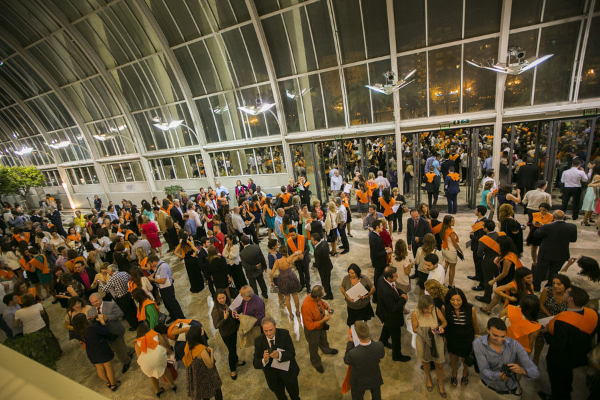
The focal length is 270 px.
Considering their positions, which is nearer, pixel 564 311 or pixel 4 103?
pixel 564 311

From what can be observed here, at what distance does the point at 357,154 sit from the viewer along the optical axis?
15.1 meters

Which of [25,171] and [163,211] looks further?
[25,171]

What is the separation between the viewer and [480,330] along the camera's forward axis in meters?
4.83

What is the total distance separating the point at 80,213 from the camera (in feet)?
37.9

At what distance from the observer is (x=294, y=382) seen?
3.76 meters

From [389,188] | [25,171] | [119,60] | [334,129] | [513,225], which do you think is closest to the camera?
[513,225]

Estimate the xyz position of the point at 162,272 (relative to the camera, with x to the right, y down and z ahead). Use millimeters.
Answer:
(-2888, 1518, 5668)

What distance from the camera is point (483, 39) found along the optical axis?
9.19m

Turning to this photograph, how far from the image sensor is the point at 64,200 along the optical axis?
23.5 m

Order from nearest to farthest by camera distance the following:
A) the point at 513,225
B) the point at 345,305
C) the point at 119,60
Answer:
the point at 513,225 → the point at 345,305 → the point at 119,60

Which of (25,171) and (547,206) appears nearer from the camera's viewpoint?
(547,206)

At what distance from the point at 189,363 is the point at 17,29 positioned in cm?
2273

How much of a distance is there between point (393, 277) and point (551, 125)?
29.1ft

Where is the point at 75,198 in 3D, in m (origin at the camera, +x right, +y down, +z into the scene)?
(-19.07, -0.14, 22.89)

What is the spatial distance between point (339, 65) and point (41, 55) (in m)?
18.7

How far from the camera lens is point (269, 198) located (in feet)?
30.8

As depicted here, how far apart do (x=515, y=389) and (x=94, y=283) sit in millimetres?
7944

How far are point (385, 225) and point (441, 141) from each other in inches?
478

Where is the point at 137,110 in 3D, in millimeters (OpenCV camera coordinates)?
(-10140, -5601, 16875)

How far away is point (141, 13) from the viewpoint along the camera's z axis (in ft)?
42.5

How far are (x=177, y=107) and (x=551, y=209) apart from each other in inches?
710

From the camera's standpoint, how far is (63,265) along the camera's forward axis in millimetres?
6789
